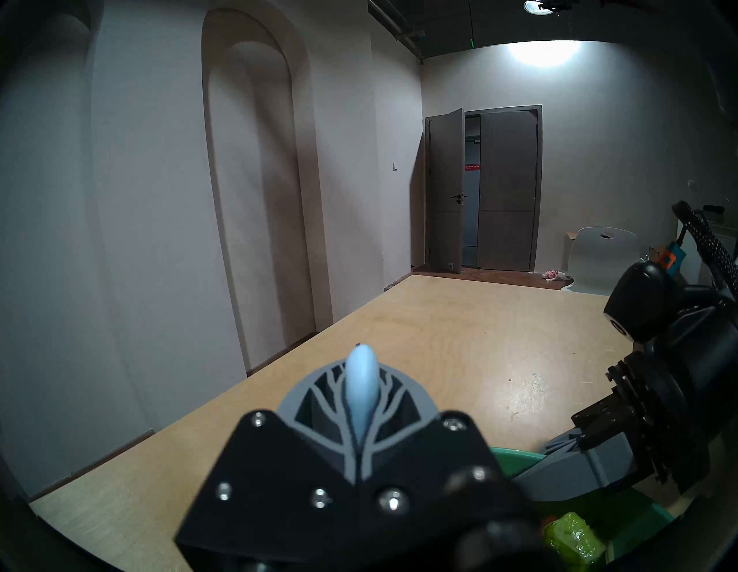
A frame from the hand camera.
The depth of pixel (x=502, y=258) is 3926 mm.
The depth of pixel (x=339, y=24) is 1870 mm.
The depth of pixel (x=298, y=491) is 55 mm.
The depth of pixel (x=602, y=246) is 1539 mm.
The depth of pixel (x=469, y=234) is 4147 mm.
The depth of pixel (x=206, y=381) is 1315 mm.
